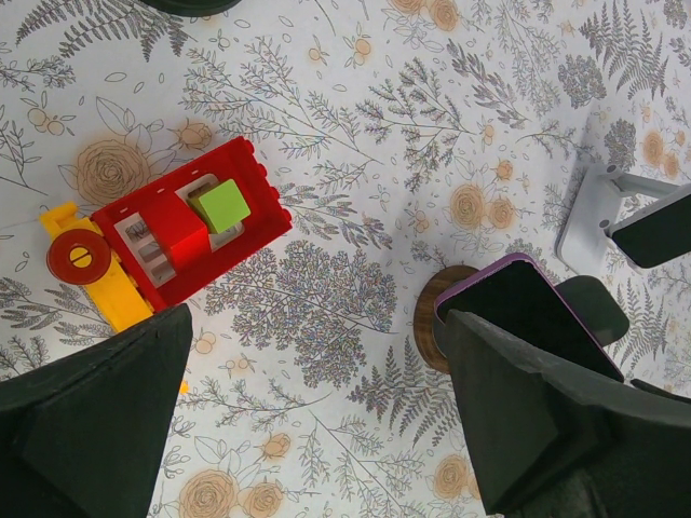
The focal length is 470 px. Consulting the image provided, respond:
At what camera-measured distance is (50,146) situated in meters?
0.254

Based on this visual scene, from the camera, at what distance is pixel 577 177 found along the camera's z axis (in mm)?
477

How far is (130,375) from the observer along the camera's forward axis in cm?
10.1

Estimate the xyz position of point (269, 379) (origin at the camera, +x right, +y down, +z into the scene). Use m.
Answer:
(-0.054, 0.085, 0.324)

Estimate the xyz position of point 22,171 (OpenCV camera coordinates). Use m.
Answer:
(-0.180, -0.049, 0.248)

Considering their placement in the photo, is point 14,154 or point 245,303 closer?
point 14,154

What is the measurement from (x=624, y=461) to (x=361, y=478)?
0.336 m

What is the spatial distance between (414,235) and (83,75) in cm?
25.5

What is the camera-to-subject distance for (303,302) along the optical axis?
33.4 centimetres

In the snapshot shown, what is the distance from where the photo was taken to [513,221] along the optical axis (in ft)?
1.427

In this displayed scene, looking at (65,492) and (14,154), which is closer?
(65,492)

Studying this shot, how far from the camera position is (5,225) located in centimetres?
24.5

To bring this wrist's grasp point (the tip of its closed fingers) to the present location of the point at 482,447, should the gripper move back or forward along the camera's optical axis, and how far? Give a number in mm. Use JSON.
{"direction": "back", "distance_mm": 30}

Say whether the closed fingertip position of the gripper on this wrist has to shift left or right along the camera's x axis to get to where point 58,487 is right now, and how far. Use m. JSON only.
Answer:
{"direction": "left", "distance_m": 0.038}

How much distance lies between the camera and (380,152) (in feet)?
1.187

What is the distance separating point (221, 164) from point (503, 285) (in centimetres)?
19.2

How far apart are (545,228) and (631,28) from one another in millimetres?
252

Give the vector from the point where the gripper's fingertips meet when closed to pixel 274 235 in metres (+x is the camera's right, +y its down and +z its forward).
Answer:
(-0.035, -0.035, 0.136)

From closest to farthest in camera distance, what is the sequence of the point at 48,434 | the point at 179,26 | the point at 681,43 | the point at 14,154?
1. the point at 48,434
2. the point at 14,154
3. the point at 179,26
4. the point at 681,43

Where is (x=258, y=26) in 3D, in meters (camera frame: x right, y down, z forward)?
(-0.059, -0.157, 0.311)

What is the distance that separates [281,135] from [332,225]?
0.073m

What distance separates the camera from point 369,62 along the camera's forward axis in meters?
0.354

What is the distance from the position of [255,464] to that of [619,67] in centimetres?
52.9

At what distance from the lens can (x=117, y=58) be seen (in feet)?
0.884

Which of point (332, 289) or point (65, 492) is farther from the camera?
point (332, 289)

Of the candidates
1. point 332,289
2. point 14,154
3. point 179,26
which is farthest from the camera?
point 332,289

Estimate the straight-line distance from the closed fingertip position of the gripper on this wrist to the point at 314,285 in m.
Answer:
0.190
